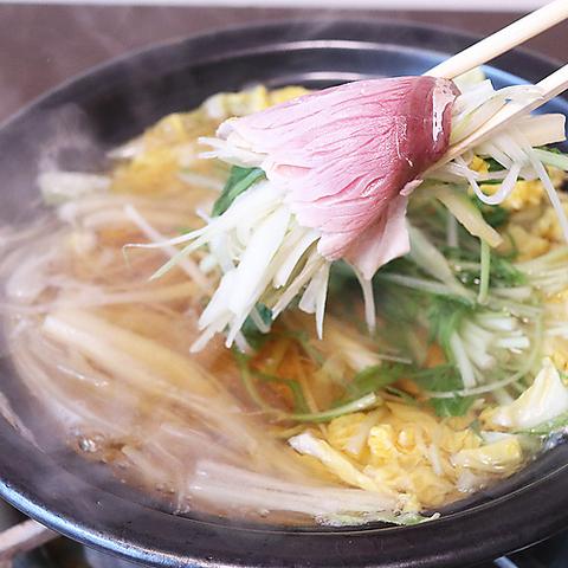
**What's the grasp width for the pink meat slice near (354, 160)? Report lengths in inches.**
2.3 inches.

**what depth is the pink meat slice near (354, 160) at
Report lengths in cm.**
38.6 centimetres.

